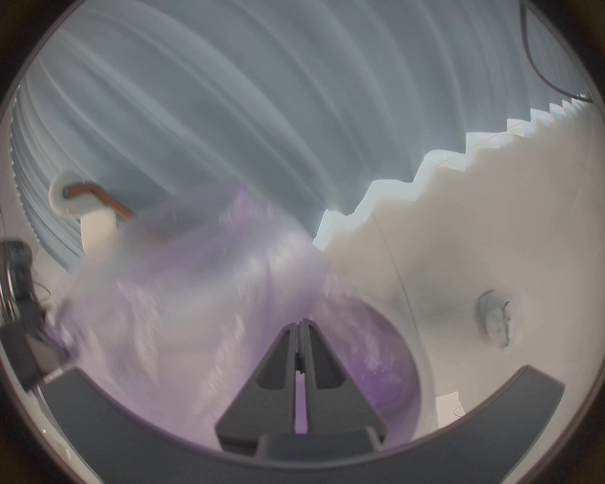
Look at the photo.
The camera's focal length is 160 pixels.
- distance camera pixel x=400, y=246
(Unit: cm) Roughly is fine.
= 37
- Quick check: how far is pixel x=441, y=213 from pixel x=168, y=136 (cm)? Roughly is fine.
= 77
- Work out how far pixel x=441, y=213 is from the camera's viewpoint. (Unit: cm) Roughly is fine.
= 32
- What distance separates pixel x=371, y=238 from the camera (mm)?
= 443
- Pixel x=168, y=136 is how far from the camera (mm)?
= 332
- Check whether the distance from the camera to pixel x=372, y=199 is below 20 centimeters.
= no
